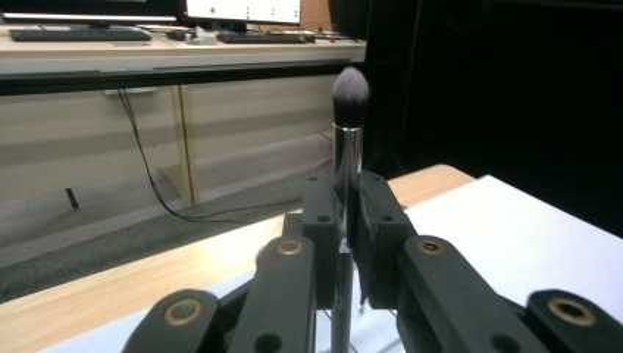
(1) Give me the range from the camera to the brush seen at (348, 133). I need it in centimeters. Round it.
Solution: Estimated at 9 centimeters.
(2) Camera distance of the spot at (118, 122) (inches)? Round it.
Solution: Its depth is about 48 inches.
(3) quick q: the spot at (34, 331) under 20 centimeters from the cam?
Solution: nope
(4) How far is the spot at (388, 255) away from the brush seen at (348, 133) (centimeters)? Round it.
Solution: They're about 3 centimeters apart.
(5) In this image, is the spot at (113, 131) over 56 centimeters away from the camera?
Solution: yep
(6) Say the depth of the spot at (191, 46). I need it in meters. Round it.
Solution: The spot at (191, 46) sits about 1.29 meters away.
